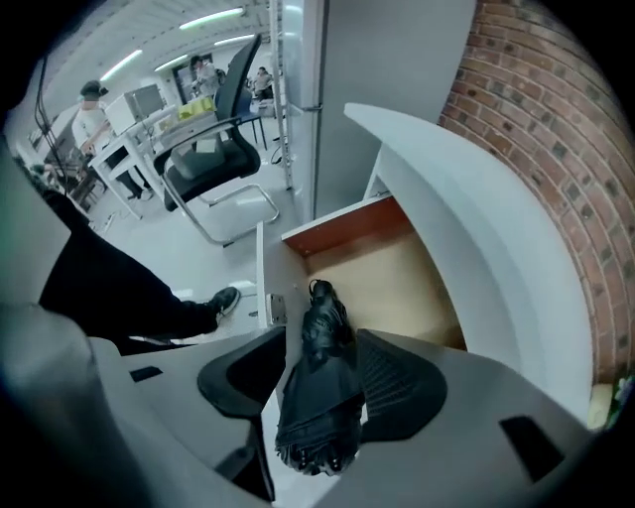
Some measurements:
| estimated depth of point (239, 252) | 89 centimetres |
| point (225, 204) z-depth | 105 centimetres |
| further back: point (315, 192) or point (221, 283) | point (221, 283) |
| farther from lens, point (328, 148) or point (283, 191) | point (283, 191) |
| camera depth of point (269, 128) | 174 centimetres |
